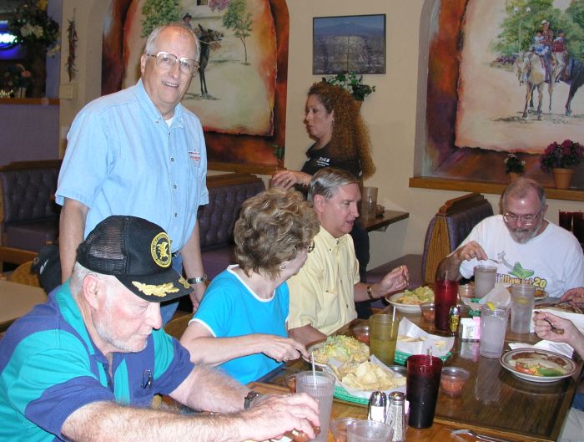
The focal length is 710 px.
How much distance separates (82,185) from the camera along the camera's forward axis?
2.68 m

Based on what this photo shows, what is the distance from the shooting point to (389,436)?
1666mm

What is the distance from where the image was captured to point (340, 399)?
2059mm

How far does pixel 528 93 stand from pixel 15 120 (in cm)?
554

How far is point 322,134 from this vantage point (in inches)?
187

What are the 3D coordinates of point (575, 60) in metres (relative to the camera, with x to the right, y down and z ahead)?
(2.30, -1.30, 5.77)

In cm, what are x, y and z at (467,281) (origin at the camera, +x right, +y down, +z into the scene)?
(102, 35, 414)

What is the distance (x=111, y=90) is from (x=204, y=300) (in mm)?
6321

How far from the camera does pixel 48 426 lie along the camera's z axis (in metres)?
1.44

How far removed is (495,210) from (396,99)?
1319mm

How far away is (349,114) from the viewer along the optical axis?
4.89 m

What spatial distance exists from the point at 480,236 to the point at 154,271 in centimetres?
271

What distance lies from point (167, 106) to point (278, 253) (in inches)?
35.1

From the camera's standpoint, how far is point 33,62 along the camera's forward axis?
8.43 metres

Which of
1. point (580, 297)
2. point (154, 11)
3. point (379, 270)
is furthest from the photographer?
point (154, 11)

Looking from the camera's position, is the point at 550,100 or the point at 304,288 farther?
the point at 550,100

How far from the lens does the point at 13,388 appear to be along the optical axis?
147 cm

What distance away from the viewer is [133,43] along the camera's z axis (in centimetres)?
798

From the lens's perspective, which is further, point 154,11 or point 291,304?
point 154,11

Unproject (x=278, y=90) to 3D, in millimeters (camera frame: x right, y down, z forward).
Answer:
(-137, -1293, 7059)

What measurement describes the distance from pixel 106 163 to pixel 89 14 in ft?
18.8

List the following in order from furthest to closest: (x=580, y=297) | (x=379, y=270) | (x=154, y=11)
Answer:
(x=154, y=11) > (x=379, y=270) > (x=580, y=297)

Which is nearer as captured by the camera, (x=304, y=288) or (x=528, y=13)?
(x=304, y=288)
